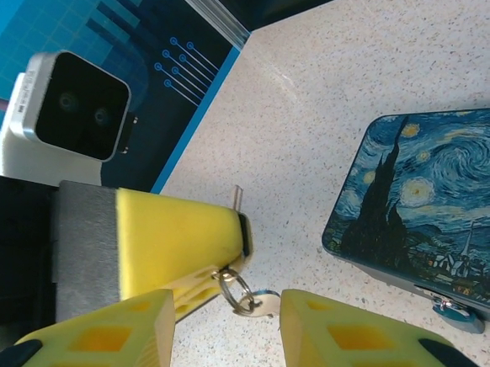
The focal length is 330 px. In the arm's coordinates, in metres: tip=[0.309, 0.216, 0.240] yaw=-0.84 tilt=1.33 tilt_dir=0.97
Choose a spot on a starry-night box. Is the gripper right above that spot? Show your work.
Starry-night box: at (414, 200)
Spot straight below the gripper: below the picture
Gap right in the picture ≈ 0.036 m
Gap up in the picture ≈ 0.110 m
Picture right, in the arm's axes = (cos(yaw), sin(yaw)) = (cos(-0.84), sin(-0.84)) = (0.667, -0.745)
Picture up, in the arm's axes = (-sin(yaw), cos(yaw)) = (0.745, 0.667)
Move = gap right · picture right + gap up · picture up = 0.036 · (0.667, -0.745) + 0.110 · (0.745, 0.667) = (0.106, 0.047) m
Target = tip + move = (0.309, 0.216) + (0.106, 0.047) = (0.415, 0.263) m
Length of the move = √(0.106² + 0.047²) = 0.116 m
Lined up (within 0.02 m)? 0.116 ≥ 0.02, so no
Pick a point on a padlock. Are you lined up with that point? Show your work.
Padlock: at (457, 312)
Spot straight below the gripper: below the picture
Gap right in the picture ≈ 0.021 m
Gap up in the picture ≈ 0.049 m
Picture right, in the arm's axes = (cos(yaw), sin(yaw)) = (cos(-0.84), sin(-0.84)) = (0.667, -0.745)
Picture up, in the arm's axes = (-sin(yaw), cos(yaw)) = (0.745, 0.667)
Move = gap right · picture right + gap up · picture up = 0.021 · (0.667, -0.745) + 0.049 · (0.745, 0.667) = (0.051, 0.017) m
Target = tip + move = (0.309, 0.216) + (0.051, 0.017) = (0.360, 0.233) m
Length of the move = √(0.051² + 0.017²) = 0.054 m
Lined up (within 0.02 m)? 0.054 ≥ 0.02, so no
